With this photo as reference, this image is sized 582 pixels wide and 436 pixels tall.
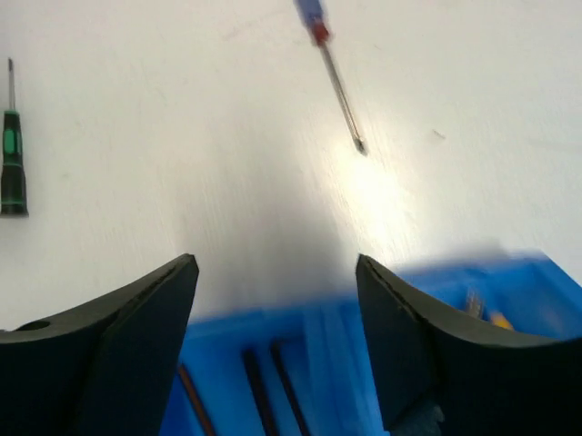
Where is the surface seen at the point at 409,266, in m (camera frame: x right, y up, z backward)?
(0.097, -0.036, -0.293)

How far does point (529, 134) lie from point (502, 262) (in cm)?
11.9

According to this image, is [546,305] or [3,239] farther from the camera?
[3,239]

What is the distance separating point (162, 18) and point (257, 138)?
0.462 ft

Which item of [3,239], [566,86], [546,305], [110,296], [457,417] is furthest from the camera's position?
[3,239]

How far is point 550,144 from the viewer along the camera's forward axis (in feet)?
0.92

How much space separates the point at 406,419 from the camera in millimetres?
88

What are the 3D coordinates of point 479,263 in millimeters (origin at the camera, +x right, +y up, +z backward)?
(153, -33, -287)

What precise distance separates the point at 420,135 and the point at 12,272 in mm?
389

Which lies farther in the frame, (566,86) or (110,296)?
(566,86)

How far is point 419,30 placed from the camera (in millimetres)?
292

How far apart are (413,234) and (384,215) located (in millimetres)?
28

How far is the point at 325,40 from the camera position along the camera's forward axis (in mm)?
300

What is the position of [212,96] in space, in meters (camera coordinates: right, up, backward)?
(-0.069, 0.111, -0.310)

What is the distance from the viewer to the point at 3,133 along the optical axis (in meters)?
0.32

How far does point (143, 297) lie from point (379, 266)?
79 millimetres

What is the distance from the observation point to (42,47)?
1.076 feet

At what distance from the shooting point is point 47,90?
0.33m

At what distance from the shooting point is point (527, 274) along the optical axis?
0.767ft

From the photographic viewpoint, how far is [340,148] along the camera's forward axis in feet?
0.98

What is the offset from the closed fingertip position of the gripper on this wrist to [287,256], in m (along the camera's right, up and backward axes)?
(0.003, -0.012, -0.153)

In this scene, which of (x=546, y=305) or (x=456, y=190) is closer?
(x=546, y=305)

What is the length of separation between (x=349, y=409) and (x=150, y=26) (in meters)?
0.34

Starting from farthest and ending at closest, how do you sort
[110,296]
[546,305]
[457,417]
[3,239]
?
[3,239], [546,305], [110,296], [457,417]

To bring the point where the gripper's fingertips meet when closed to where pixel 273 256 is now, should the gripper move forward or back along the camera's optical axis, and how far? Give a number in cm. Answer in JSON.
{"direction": "forward", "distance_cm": 15.4}

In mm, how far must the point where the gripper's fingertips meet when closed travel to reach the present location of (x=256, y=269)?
159

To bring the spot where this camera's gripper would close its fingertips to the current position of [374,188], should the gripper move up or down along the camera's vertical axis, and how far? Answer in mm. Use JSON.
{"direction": "up", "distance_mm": 46}
